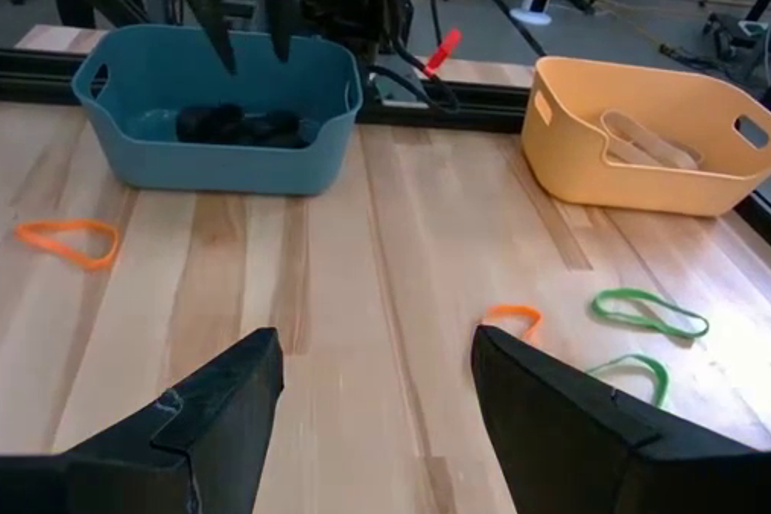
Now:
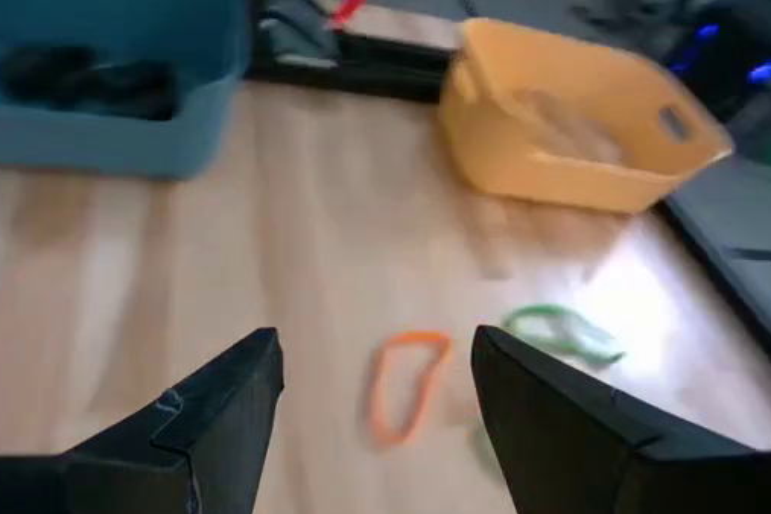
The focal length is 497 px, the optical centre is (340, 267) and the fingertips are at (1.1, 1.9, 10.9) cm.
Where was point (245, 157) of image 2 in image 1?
[358, 181]
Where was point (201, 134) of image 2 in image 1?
[325, 161]
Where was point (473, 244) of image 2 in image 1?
[559, 242]
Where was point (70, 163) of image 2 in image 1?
[231, 187]
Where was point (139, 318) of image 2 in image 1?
[287, 297]
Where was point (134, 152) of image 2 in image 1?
[279, 174]
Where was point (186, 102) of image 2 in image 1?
[318, 132]
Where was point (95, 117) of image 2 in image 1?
[245, 148]
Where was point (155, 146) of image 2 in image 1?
[291, 170]
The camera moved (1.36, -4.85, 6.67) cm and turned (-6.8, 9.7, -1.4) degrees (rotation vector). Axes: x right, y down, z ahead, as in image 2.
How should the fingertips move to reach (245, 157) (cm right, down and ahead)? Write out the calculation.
Match in image 1: (358, 181)
Lens distortion: small
Without the rotation = (358, 181) rotated by (6.8, -9.7, 1.4) degrees = (276, 117)
Parallax in y = 117 − 157 = -40 px
Pixels from centre = 117 − 267 = -150 px
Depth = (focal length × move down − pixels from centre × move ahead) ÷ parallax = (497 × (-4.85) − (-150) × 6.67) ÷ (-40) = (-2410.45 − (-1000.5)) ÷ (-40) = -1409.95 ÷ (-40) = 35.2 cm
Right of the camera = (x − centre x) × depth ÷ focal length = (245 − 340) × 35.2 ÷ 497 = -6.7 cm
Down from the camera = (y − centre y) × depth ÷ focal length = (157 − 267) × 35.2 ÷ 497 = -7.8 cm
From the fingertips = (right, down, depth) − fingertips = (-6.7, -7.8, 35.2) − (1.1, 1.9, 10.9) = (-7.8, -9.7, 24.3) cm
Between the fingers? no
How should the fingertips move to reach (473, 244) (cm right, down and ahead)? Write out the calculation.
Match in image 1: (559, 242)
Lens distortion: small
Without the rotation = (559, 242) rotated by (6.8, -9.7, 1.4) degrees = (468, 189)
Parallax in y = 189 − 244 = -55 px
Pixels from centre = 189 − 267 = -78 px
Depth = (focal length × move down − pixels from centre × move ahead) ÷ parallax = (497 × (-4.85) − (-78) × 6.67) ÷ (-55) = (-2410.45 − (-520.26)) ÷ (-55) = -1890.19 ÷ (-55) = 34.4 cm
Right of the camera = (x − centre x) × depth ÷ focal length = (473 − 340) × 34.4 ÷ 497 = 9.2 cm
Down from the camera = (y − centre y) × depth ÷ focal length = (244 − 267) × 34.4 ÷ 497 = -1.6 cm
From the fingertips = (right, down, depth) − fingertips = (9.2, -1.6, 34.4) − (1.1, 1.9, 10.9) = (8.1, -3.5, 23.5) cm
Between the fingers? no
